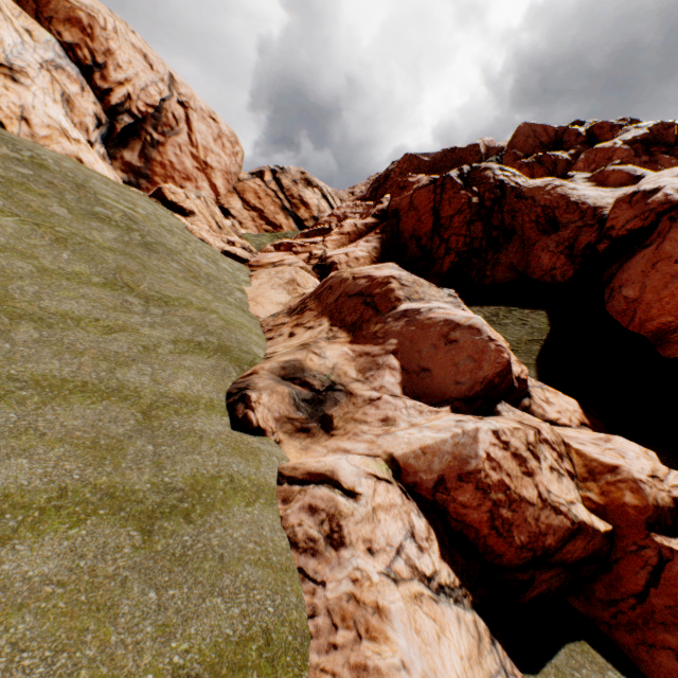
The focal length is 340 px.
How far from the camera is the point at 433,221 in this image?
32625 millimetres

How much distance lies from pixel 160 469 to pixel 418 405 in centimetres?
736

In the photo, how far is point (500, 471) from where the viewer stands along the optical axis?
8.75 m

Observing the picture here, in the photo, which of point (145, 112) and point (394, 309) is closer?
point (394, 309)

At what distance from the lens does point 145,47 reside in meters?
39.2

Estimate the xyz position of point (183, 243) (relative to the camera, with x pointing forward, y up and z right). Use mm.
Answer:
(21016, 5943, -9621)

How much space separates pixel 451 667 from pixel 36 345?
37.7ft

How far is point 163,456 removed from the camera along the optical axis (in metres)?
7.62

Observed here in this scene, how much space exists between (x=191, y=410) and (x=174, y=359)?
2.48m

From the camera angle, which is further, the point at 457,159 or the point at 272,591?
the point at 457,159

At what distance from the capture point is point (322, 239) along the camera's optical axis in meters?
36.3

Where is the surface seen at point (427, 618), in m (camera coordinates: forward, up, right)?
(6.31, -5.20, 1.65)

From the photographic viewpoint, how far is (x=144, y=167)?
39844 mm

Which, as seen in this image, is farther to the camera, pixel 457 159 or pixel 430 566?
pixel 457 159

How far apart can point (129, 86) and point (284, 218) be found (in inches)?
903

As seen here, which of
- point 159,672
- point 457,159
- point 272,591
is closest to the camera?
point 159,672

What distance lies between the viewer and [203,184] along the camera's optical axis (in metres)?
46.5

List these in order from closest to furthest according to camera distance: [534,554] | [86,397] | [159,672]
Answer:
[159,672] < [86,397] < [534,554]

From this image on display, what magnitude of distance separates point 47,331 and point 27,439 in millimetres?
3870

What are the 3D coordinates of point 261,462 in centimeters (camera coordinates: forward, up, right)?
(896, -326, -206)

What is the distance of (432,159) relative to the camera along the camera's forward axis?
65.6 m

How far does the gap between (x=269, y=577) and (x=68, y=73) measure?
1684 inches

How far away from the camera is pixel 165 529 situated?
6.32 meters
